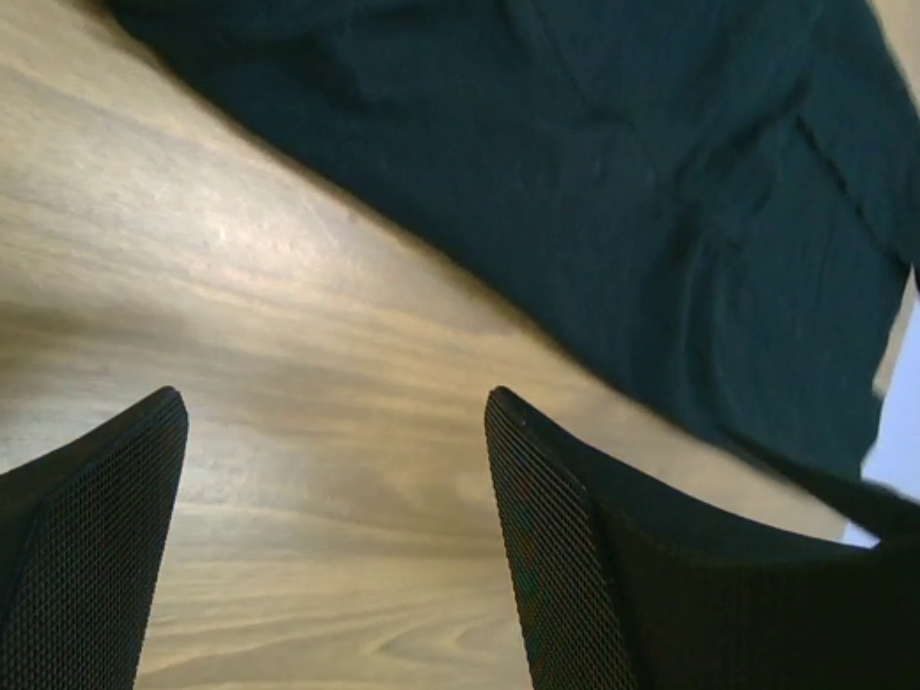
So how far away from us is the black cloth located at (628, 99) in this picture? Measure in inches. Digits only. 11.2
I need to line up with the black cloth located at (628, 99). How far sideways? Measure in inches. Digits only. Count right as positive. 4.6
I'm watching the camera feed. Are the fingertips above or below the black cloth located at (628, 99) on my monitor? below
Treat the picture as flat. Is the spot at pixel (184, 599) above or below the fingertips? below
